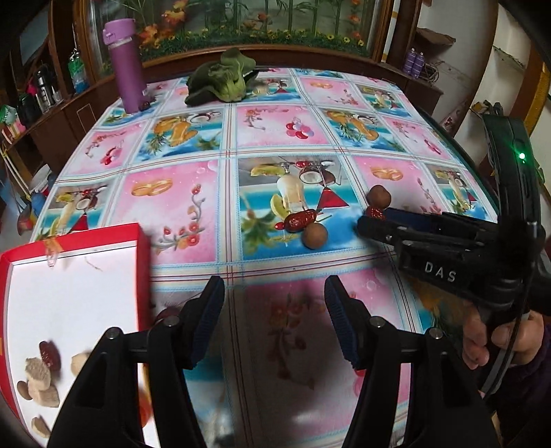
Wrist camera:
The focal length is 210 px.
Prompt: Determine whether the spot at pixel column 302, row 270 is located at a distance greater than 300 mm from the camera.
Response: Nope.

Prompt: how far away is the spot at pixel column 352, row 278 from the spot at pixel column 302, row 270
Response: ~41 mm.

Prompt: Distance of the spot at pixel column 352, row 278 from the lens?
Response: ~159 mm.

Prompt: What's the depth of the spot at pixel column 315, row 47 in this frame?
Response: ~872 mm.

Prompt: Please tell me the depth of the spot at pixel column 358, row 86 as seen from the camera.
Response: ~398 mm.

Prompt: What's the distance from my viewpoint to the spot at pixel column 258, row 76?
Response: ~384 mm.

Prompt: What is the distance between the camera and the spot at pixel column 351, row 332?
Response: ~72 mm.

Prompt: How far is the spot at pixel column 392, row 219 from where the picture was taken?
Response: ~176 mm.

